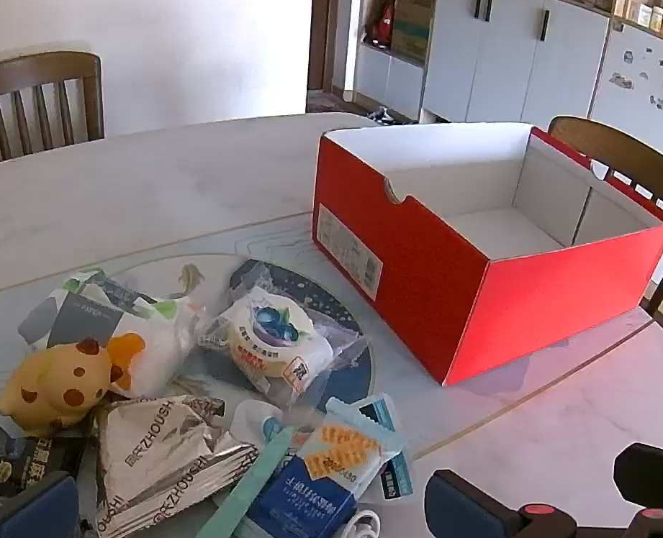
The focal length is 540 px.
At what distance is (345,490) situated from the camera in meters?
0.27

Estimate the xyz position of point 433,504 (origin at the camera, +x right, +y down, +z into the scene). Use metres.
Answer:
(0.026, 0.056, 0.120)

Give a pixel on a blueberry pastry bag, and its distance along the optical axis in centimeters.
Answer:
[276,340], 34.2 centimeters

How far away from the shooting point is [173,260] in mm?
470

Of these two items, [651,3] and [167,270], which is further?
[651,3]

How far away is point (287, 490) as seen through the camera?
0.27 meters

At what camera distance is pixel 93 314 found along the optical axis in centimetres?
33.2

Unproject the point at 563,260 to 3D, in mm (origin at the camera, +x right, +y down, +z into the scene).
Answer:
(166, -11, 359)

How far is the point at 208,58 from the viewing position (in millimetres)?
1217

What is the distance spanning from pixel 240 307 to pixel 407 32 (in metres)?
2.59

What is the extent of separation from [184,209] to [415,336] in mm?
284

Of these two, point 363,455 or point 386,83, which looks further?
point 386,83

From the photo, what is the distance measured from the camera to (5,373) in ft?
1.10

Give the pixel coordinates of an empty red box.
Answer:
[489, 243]

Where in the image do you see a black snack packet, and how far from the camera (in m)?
(17,466), 0.246 m

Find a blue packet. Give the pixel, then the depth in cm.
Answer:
[316, 491], 27.2 cm

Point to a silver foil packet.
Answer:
(165, 466)

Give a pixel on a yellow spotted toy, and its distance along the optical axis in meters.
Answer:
[60,383], 0.277 meters

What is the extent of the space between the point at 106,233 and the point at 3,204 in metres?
0.17

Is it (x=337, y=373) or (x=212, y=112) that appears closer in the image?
(x=337, y=373)

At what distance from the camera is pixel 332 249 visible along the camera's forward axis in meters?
0.48

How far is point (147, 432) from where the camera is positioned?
27.7 centimetres

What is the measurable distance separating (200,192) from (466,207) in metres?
0.30
